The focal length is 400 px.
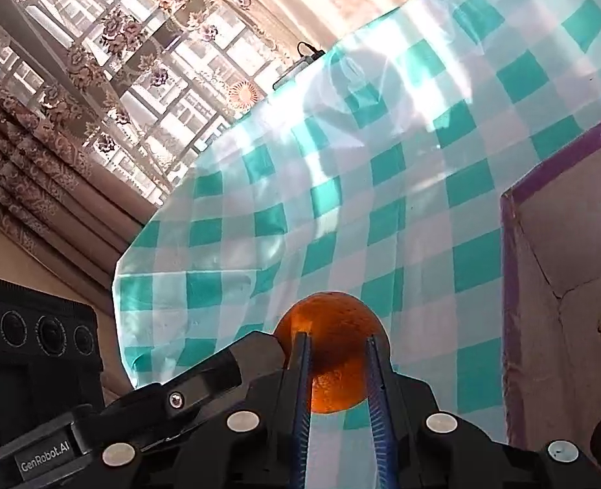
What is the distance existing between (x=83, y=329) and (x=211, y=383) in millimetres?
124

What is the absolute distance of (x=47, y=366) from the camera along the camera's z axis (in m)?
0.164

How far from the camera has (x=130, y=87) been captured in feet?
4.072

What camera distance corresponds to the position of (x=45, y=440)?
0.308ft

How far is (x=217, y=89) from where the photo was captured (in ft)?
4.596

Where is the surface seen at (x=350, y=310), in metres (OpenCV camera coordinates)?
(0.017, 0.023, 0.138)

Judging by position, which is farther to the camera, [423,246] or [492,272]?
[423,246]

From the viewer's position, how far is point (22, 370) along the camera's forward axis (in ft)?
0.483

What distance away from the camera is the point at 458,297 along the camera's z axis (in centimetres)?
33.3

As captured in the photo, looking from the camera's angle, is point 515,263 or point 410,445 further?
point 515,263

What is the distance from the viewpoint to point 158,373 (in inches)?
23.50

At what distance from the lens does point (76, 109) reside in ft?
3.642

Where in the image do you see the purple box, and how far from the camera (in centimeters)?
(513, 324), 16.1 centimeters

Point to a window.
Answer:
(102, 0)

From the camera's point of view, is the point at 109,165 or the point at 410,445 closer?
the point at 410,445

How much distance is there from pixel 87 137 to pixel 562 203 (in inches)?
51.93

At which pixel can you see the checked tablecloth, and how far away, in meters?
[380, 181], 0.550 meters

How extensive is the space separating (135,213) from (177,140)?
403 mm

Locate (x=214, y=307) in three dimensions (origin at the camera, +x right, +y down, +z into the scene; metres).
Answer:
(-0.139, 0.100, 0.627)

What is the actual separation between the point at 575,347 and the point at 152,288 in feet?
1.898
